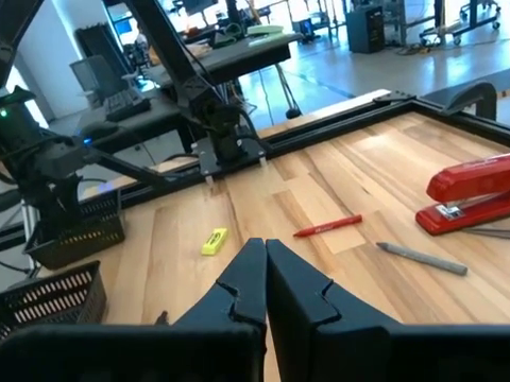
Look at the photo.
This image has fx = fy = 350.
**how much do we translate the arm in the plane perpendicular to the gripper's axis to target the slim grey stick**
Right by 7.0 inches, down by 5.0 inches.

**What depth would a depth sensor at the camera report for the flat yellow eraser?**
About 18.9 inches.

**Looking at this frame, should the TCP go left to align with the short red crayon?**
No.

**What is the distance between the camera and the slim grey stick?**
About 13.4 inches.

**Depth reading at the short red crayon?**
About 17.0 inches.

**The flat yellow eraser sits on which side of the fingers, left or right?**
Left.

